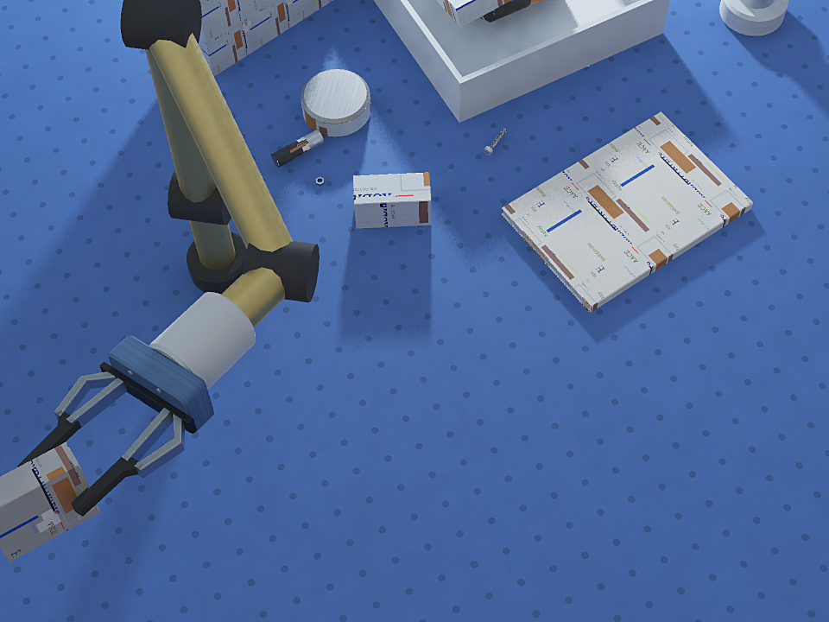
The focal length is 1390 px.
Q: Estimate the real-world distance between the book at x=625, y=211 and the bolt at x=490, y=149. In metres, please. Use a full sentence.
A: The distance separating the book at x=625, y=211 and the bolt at x=490, y=149 is roughly 0.18 m.
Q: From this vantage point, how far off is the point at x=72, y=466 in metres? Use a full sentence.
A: The camera is separated from the point at x=72, y=466 by 1.11 m.
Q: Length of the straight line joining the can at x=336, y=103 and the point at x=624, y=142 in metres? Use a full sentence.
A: distance from the can at x=336, y=103 to the point at x=624, y=142 is roughly 0.35 m
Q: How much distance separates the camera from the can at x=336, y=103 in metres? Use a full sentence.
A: In this image, the depth of the can at x=336, y=103 is roughly 1.69 m.
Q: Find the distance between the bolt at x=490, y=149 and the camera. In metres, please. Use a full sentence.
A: Relative to the camera, the bolt at x=490, y=149 sits at a depth of 1.68 m.
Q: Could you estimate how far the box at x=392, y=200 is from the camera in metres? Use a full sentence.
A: The box at x=392, y=200 has a depth from the camera of 1.60 m.
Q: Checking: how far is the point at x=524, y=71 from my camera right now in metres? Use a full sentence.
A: The point at x=524, y=71 sits 1.70 m from the camera.
